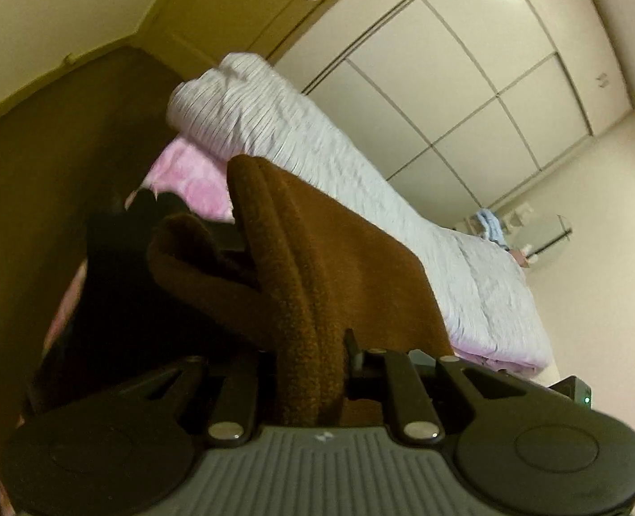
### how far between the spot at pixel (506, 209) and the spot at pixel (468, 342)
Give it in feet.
5.6

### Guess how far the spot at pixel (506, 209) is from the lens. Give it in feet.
7.9

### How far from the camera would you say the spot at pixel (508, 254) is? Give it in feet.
6.0

